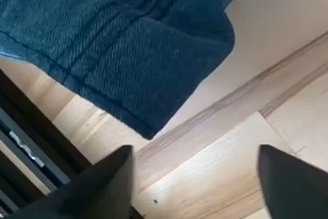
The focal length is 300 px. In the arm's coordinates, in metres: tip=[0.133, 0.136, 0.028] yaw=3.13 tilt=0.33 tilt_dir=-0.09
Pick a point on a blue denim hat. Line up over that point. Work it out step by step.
Blue denim hat: pixel (84, 22)
Spot straight below the gripper: (222, 115)
Offset right in the picture: about -0.037 m
Offset up in the picture: about 0.049 m
Picture right, in the arm's axes = (cos(yaw), sin(yaw)) = (cos(3.13), sin(3.13)) = (-1.000, 0.012)
Picture up, in the arm's axes = (-sin(yaw), cos(yaw)) = (-0.012, -1.000)
Move = offset right * picture right + offset up * picture up = -0.037 * (-1.000, 0.012) + 0.049 * (-0.012, -1.000) = (0.036, -0.049) m
New position = tip + move = (0.133, 0.136) + (0.036, -0.049) = (0.169, 0.087) m
Length of the move = sqrt(0.036^2 + (-0.049)^2) = 0.061 m
Already lined up (within 0.02 m)? 0.061 >= 0.02, so no
